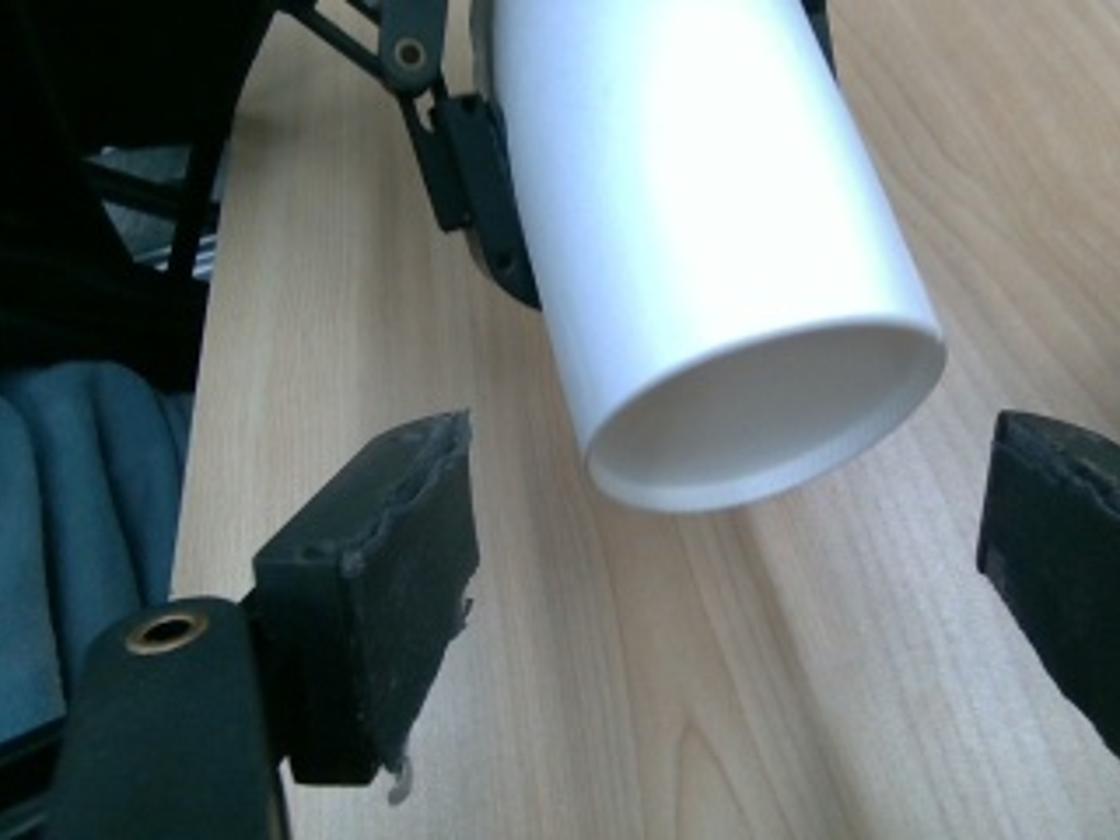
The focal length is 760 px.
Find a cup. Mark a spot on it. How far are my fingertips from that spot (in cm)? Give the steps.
Where the fingertips would meet: pixel (726, 463), depth ≈ 11.2 cm
Cup: pixel (715, 229), depth ≈ 10.2 cm
Forward = object depth - fingertip depth = 10.2 - 11.2 = -1.0 cm
Right of the fingertips ≈ -0.2 cm
Down from the fingertips ≈ -3.2 cm
Total distance = sqrt(forward^2 + right^2 + down^2) = sqrt((-1.0)^2 + (-0.2)^2 + (-3.2)^2) = 3.4 cm
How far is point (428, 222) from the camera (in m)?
0.266
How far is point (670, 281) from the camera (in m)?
0.101
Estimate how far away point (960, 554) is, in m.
0.177
